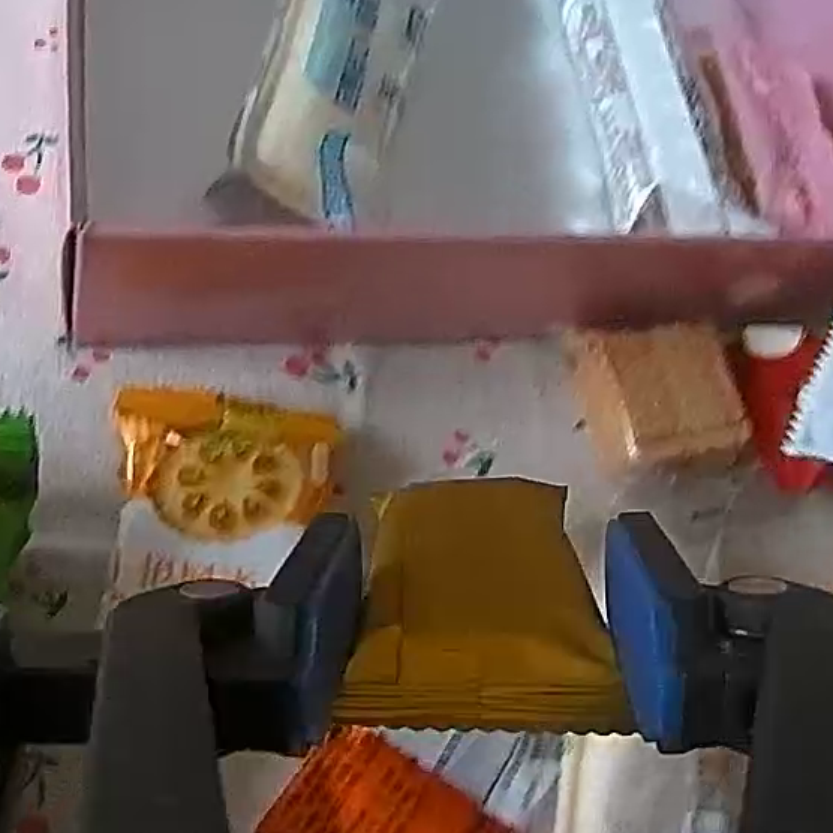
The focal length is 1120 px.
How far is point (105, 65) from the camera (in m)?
0.290
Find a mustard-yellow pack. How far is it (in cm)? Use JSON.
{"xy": [477, 598], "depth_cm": 13.9}
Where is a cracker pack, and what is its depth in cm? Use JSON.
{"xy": [656, 396], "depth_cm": 26.8}
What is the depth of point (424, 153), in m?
0.309
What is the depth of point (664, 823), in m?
0.209
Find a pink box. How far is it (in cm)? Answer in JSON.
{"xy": [492, 283], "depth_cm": 25.7}
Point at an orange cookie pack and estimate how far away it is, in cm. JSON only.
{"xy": [222, 478], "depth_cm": 22.3}
